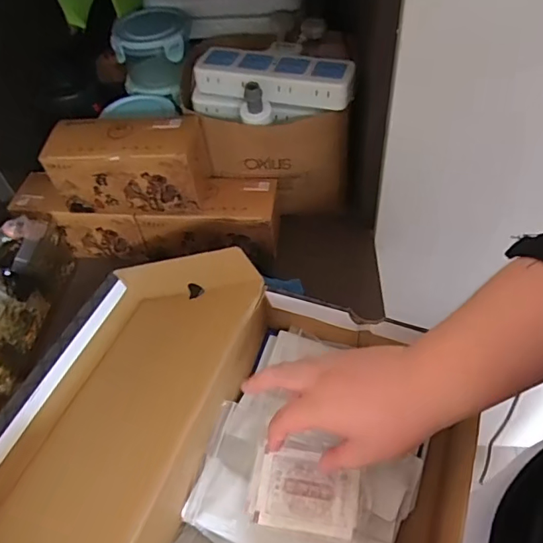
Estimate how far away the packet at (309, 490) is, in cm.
39.2
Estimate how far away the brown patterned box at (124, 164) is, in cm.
55.0
